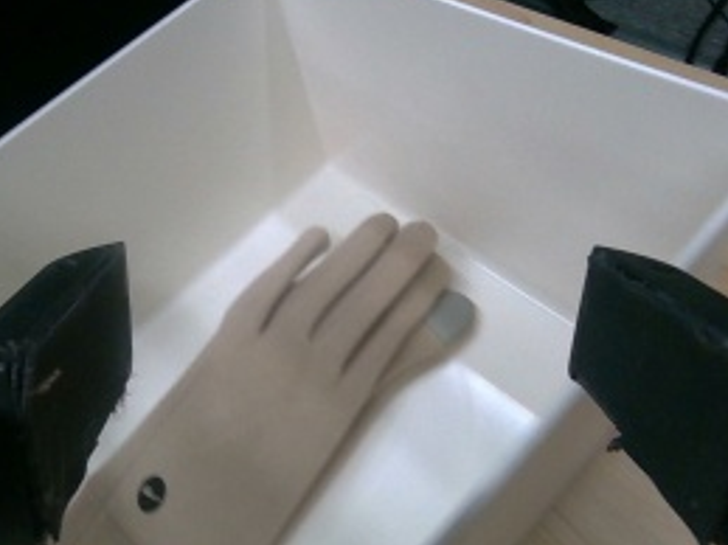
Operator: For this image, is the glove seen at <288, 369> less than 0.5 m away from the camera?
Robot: yes
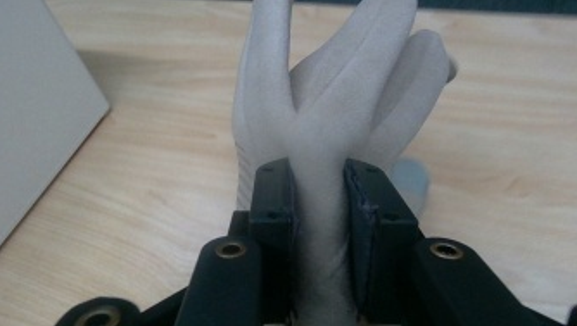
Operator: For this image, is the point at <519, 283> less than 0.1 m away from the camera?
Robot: no
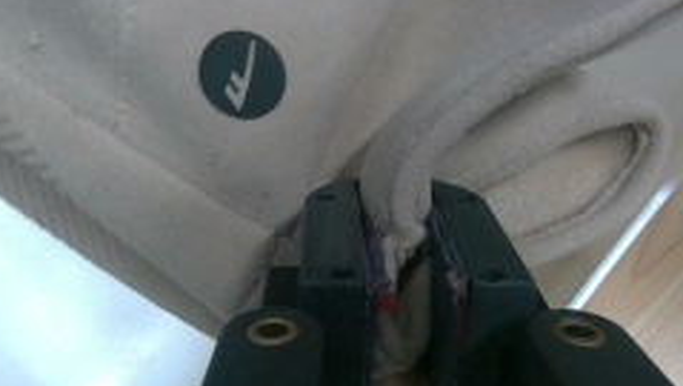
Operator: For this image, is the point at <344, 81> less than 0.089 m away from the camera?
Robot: no
